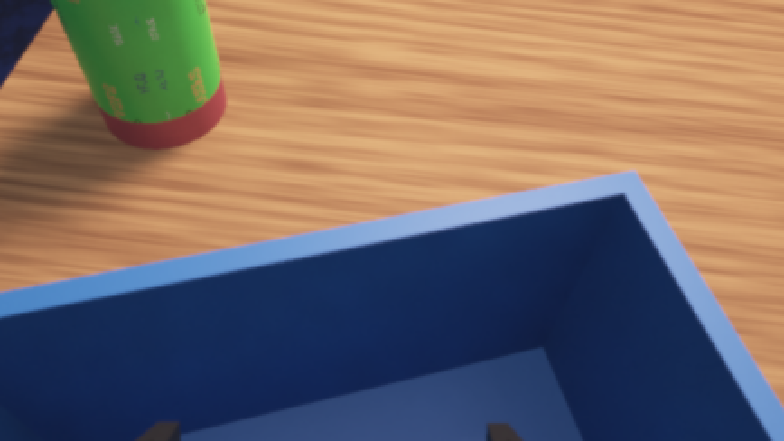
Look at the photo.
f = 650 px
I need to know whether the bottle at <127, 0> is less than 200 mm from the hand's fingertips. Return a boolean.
True
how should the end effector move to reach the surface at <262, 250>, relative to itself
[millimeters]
14 mm left / 37 mm up / 9 mm forward
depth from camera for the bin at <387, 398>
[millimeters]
201 mm
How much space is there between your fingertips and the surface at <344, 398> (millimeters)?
65 mm
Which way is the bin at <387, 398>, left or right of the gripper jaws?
Right
